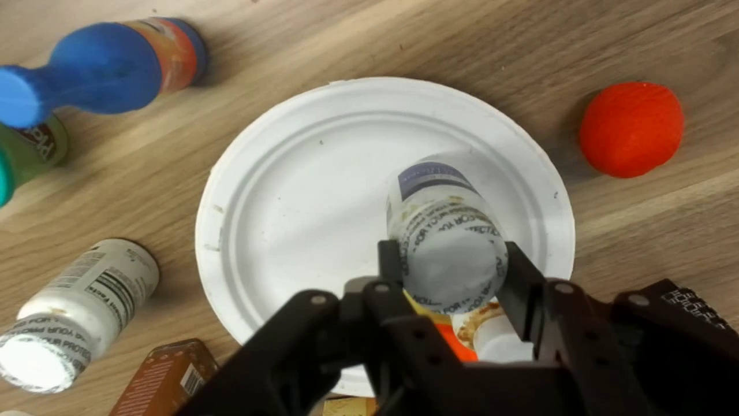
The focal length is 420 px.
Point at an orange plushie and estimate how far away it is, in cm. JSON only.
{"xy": [631, 130], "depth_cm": 18.9}
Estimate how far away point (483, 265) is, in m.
0.15
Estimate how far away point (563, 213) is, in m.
0.23
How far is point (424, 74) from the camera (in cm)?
21.8
